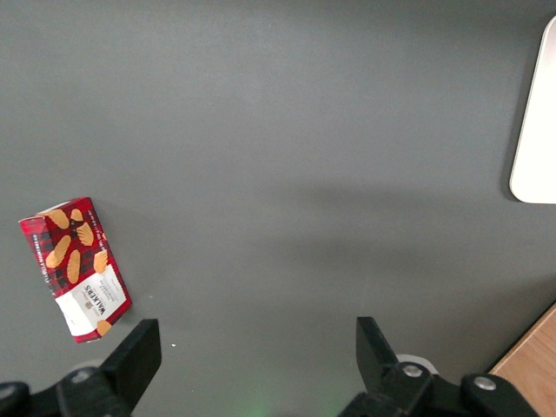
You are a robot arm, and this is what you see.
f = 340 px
Would the red cookie box located at column 75, row 268 make it through a 190 mm-wide passage? Reply YES or NO.
YES
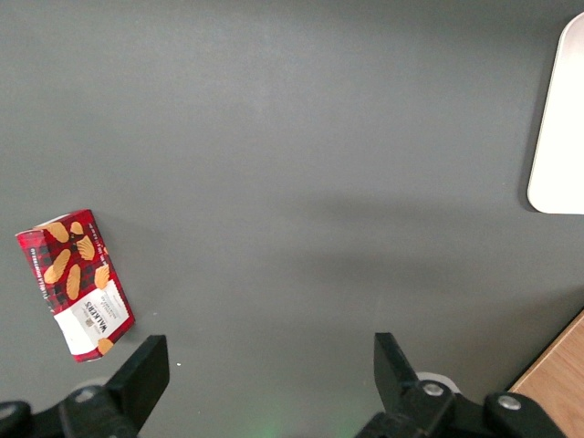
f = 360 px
Would the box located at column 76, row 284 make it through a 50 mm-wide passage? Reply YES or NO.
NO
